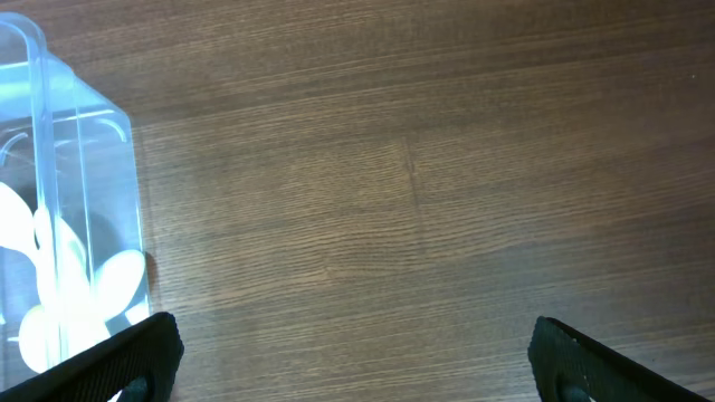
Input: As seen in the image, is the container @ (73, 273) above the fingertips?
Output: Yes.
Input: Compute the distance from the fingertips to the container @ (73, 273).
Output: Roughly 24.1 centimeters.
